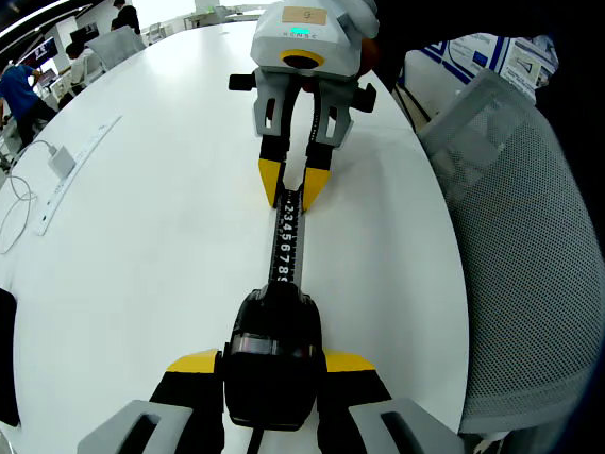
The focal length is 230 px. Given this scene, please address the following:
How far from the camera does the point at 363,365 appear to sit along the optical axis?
82 millimetres

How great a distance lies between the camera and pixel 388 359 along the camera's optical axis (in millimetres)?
160

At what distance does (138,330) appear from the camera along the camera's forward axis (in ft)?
0.480

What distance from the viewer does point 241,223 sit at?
0.212 metres

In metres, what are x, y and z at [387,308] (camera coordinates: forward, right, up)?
(0.184, 0.078, -0.072)

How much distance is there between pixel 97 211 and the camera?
203mm

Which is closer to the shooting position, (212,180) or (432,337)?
(432,337)

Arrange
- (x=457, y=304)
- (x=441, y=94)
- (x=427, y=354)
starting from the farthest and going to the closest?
(x=441, y=94), (x=457, y=304), (x=427, y=354)

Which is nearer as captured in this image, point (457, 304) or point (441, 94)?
point (457, 304)

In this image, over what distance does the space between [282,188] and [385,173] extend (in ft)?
0.454

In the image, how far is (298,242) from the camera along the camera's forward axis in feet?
0.669

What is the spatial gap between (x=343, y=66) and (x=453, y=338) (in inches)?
10.01

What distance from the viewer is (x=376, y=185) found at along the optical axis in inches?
10.13

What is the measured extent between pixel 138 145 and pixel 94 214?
0.435 ft

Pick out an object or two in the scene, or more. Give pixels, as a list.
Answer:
- mesh chair [528,237]

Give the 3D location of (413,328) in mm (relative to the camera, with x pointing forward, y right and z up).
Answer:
(176, 105, -90)

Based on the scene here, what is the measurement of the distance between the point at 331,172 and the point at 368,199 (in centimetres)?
5.3

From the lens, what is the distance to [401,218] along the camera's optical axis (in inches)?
9.33
